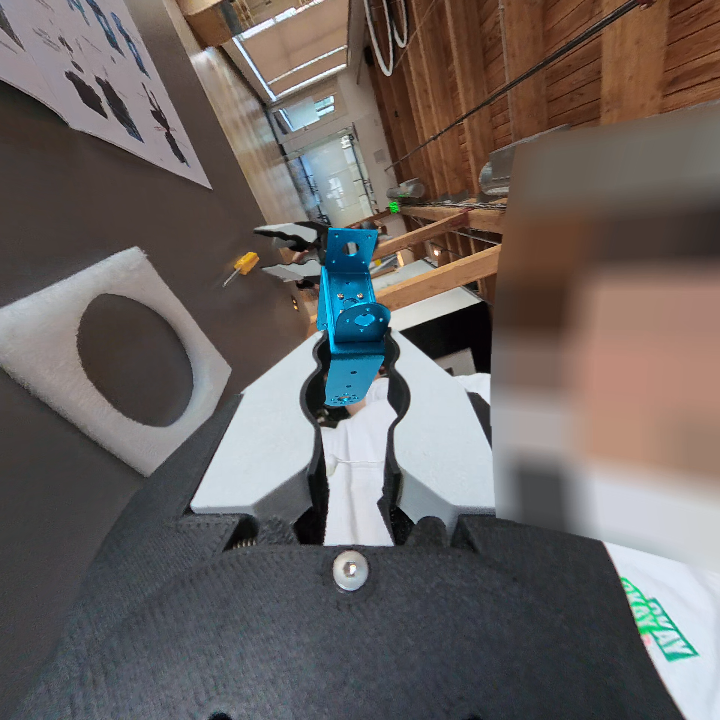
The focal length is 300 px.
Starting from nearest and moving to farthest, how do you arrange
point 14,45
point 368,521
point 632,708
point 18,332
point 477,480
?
point 632,708, point 477,480, point 18,332, point 14,45, point 368,521

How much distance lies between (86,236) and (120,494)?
158 millimetres

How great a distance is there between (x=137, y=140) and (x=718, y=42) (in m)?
3.002

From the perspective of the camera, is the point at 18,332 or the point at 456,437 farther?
the point at 18,332

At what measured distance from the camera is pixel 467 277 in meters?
2.546

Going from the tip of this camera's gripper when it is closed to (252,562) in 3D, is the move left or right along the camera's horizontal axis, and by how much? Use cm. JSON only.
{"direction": "left", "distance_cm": 1.8}

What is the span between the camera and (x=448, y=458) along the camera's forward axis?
7.3cm

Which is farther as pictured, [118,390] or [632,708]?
[118,390]

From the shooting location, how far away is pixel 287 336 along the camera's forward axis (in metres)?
0.497

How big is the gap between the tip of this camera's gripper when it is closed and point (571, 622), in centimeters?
12.4

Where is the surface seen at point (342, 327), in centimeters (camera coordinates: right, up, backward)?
(-0.7, 1.3, -12.3)

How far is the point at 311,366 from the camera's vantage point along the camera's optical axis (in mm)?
107

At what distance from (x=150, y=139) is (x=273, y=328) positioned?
0.242 m

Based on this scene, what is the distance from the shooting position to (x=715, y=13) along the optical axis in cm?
163.0

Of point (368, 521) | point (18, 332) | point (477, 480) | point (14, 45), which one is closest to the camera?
point (477, 480)

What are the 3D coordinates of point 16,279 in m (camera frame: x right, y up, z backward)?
(-0.162, 0.038, -0.143)

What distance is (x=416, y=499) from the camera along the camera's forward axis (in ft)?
0.226

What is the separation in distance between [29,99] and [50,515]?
0.240 metres

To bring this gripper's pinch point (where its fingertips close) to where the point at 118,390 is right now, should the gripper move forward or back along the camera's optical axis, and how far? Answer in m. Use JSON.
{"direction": "forward", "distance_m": 0.022}

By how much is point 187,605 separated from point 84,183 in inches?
10.59

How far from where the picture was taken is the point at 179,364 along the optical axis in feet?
0.754

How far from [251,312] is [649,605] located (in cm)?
45.2

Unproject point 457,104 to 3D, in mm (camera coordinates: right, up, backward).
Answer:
(1519, 3995, -4715)

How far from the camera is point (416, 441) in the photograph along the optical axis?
78 millimetres

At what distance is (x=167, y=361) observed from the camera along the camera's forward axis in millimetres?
219

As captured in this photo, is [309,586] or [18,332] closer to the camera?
[309,586]

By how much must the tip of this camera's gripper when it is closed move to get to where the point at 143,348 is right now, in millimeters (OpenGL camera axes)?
(-144, -6, -49)
